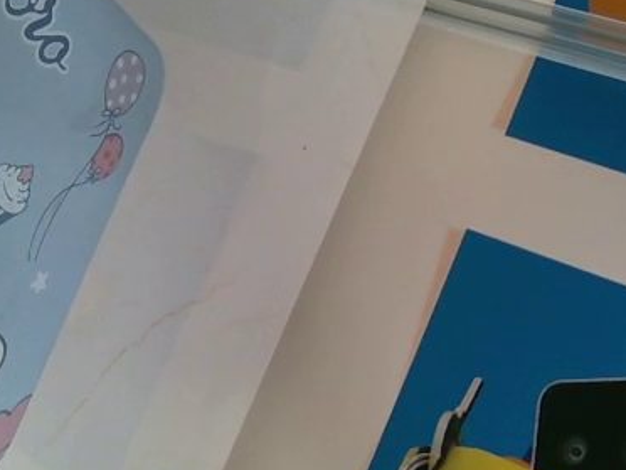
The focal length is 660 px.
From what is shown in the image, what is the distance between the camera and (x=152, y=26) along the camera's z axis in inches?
11.74

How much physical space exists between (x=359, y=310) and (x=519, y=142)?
25.0 centimetres

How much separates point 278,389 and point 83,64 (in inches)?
22.47

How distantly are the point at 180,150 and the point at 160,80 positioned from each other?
17.4cm

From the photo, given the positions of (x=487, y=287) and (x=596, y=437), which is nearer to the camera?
(x=596, y=437)

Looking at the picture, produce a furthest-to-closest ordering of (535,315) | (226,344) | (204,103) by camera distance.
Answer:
(535,315) > (226,344) > (204,103)

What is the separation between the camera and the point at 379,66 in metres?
0.64

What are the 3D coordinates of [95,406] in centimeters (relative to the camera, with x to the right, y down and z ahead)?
(-12.3, 9.7, 36.7)

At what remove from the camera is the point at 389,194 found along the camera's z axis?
0.72 metres

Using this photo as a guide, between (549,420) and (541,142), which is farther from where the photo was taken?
(541,142)

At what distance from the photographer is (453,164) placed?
72.3 centimetres

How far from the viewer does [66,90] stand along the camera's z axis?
0.15 m

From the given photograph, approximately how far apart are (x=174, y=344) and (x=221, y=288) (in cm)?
5.8

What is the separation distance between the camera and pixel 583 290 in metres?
0.66

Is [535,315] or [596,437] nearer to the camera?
[596,437]

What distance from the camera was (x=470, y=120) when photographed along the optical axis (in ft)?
2.40

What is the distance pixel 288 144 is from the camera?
49.6cm

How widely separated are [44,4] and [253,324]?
44.3 centimetres

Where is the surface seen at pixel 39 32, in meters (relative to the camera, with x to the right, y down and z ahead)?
(-0.057, -0.042, 0.139)

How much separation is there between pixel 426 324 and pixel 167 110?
0.43m

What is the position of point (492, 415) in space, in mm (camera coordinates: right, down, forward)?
(178, 179, 648)

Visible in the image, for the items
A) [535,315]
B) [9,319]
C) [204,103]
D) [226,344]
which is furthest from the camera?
[535,315]

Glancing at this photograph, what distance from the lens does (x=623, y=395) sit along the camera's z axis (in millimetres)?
182
